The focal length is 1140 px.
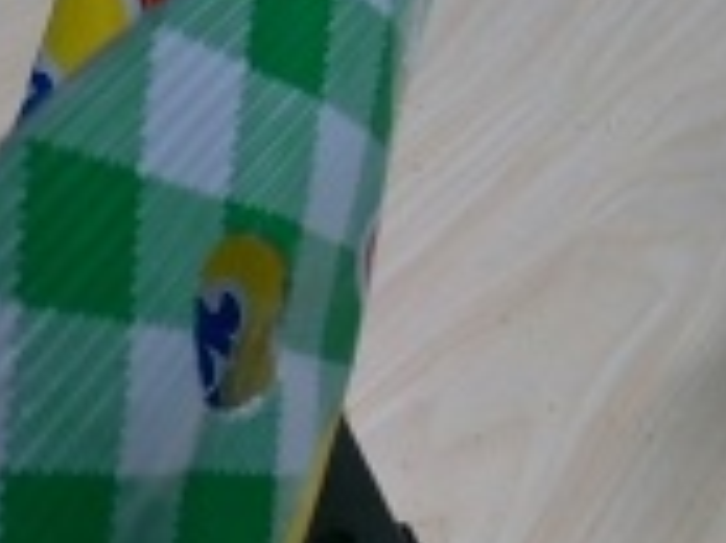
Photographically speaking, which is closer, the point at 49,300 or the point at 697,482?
the point at 49,300

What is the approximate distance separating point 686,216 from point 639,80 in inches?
2.86

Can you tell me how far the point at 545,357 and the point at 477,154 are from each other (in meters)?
0.089

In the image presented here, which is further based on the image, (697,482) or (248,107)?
(697,482)

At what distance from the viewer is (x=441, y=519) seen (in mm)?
272

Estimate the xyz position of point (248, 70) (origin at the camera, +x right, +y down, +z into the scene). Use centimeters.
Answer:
(-0.5, -0.9, 5.4)

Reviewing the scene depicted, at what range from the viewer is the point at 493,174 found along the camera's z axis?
1.236 feet

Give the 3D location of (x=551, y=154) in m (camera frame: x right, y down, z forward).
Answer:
(0.057, -0.036, 0.389)

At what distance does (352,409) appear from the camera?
293mm

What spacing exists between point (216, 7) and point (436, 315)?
27.5cm

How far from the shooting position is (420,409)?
0.977 feet

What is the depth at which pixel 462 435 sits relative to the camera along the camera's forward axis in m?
0.293

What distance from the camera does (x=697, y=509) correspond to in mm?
290

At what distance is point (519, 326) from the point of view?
0.327 metres

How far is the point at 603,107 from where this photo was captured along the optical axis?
41.4 centimetres

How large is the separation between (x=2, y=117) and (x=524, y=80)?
0.590ft
